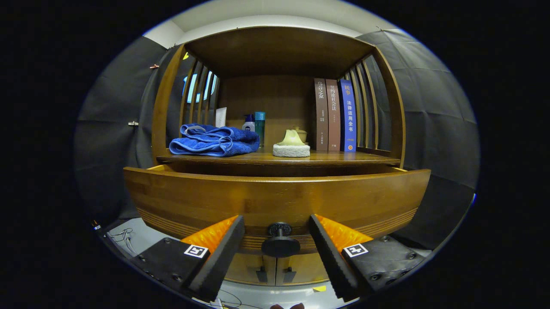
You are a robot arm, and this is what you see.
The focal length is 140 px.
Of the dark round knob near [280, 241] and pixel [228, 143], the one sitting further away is pixel [228, 143].
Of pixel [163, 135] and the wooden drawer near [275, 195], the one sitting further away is pixel [163, 135].
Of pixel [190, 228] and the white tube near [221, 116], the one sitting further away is the white tube near [221, 116].
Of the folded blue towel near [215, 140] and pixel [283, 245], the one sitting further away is the folded blue towel near [215, 140].
